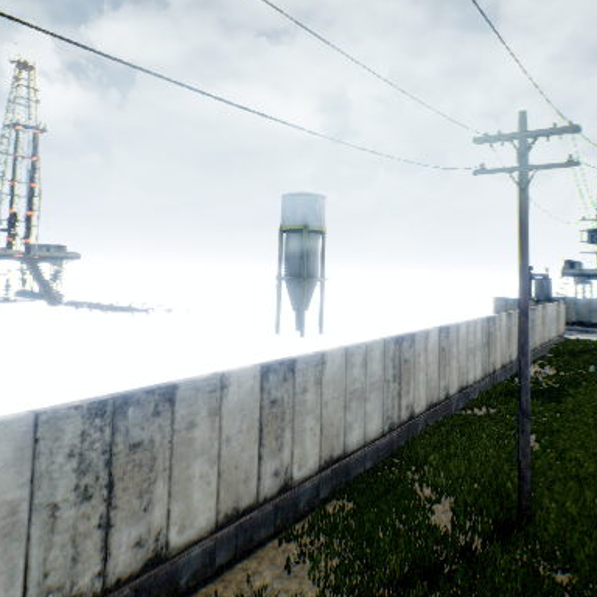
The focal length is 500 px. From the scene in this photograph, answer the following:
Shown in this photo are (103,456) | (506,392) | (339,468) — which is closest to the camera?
(103,456)

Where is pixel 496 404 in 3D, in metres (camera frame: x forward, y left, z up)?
(23.12, -8.64, -4.51)

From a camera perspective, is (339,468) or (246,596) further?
(339,468)

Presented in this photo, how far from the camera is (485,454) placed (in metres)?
16.4

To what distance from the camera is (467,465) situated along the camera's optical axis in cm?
1525

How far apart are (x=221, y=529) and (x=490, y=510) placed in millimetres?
6843

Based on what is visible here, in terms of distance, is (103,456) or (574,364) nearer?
(103,456)

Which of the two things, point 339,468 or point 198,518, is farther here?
point 339,468

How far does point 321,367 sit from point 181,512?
4934mm

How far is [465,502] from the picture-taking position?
13.9 m

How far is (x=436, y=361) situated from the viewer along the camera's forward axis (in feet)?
65.3

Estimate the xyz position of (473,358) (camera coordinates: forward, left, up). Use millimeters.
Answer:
(23982, -8024, -2621)

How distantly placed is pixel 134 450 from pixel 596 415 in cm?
1957

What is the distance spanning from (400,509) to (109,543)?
7.37 m

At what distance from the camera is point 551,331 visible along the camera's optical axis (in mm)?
41589

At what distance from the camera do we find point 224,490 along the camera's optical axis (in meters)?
10.3

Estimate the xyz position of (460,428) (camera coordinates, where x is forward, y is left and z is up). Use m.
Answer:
(19.35, -5.89, -4.61)

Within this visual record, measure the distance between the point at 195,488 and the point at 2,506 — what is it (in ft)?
11.7

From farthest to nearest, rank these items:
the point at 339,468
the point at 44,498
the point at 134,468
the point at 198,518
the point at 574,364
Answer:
the point at 574,364, the point at 339,468, the point at 198,518, the point at 134,468, the point at 44,498

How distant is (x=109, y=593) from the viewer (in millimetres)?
8277

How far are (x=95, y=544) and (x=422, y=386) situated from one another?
13145 mm

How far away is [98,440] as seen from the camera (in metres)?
7.83

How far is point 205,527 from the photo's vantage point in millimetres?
9953
